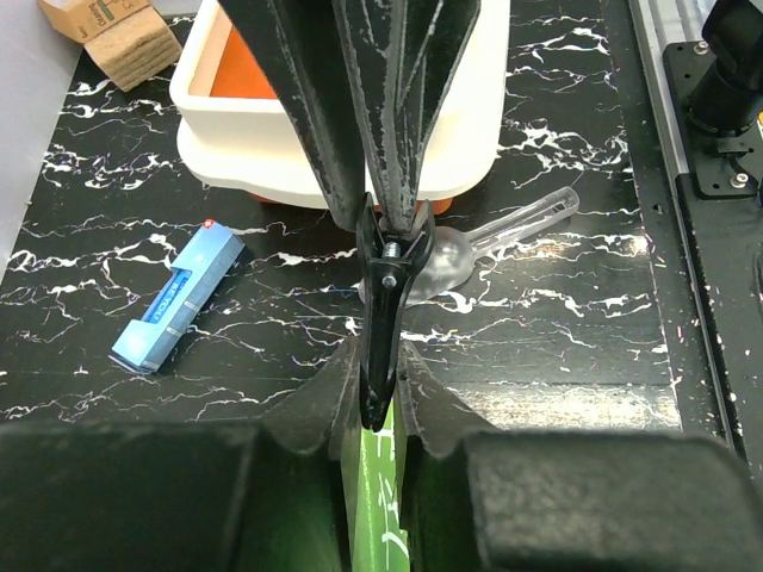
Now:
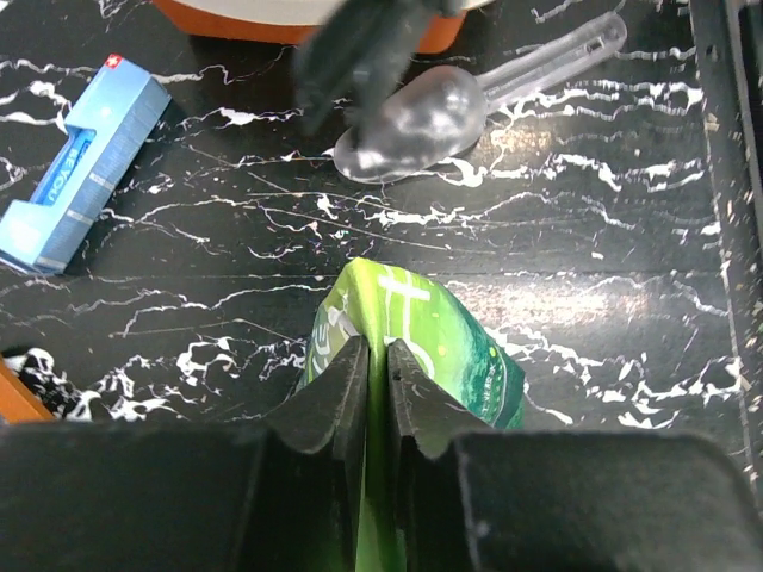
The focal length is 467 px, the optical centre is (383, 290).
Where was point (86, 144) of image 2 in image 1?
[184, 280]
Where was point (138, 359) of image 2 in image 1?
hidden
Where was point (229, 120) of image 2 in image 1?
[284, 262]
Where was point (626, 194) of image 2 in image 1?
[588, 320]
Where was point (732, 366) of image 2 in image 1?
hidden
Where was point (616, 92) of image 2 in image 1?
[578, 241]
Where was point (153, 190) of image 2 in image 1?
[226, 311]
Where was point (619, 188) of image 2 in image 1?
[582, 315]
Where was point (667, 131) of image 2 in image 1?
[619, 271]
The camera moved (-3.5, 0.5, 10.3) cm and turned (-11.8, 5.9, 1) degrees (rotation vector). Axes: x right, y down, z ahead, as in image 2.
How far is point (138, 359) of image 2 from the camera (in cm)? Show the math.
In image 1: hidden, so can't triangulate
Depth: about 33.3 cm
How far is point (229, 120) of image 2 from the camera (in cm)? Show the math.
In image 1: (284, 262)
Lens distortion: small
Without the rotation = (284, 262) rotated by (11.8, -5.9, -1) degrees = (226, 163)
Disparity in y = 163 - 120 = 43 px
Pixels from centre = 163 - 290 = -127 px
Depth = (focal length * move down - pixels from centre * move ahead) / disparity = (467 * 0.5 - (-127) * 10.3) / 43 = (233.5 - (-1308.1)) / 43 = 1541.6 / 43 = 35.9 cm
